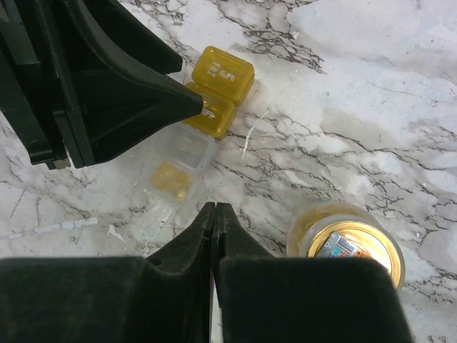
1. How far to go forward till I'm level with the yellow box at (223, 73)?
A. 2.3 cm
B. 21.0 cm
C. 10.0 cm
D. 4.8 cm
C.
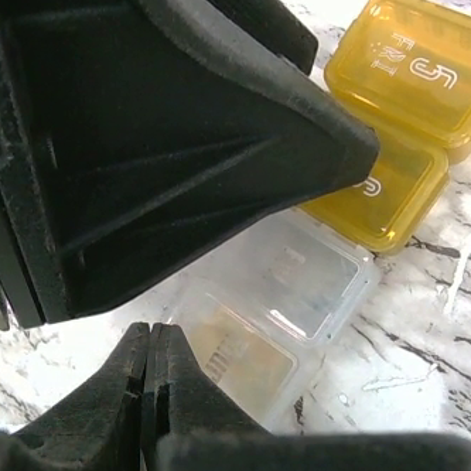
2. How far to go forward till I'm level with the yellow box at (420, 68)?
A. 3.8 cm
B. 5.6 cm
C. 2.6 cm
A.
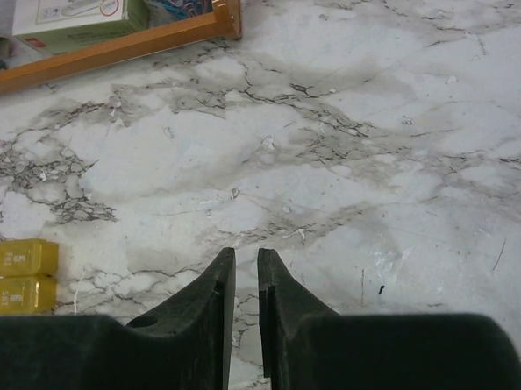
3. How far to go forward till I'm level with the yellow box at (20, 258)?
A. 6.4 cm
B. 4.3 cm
A.
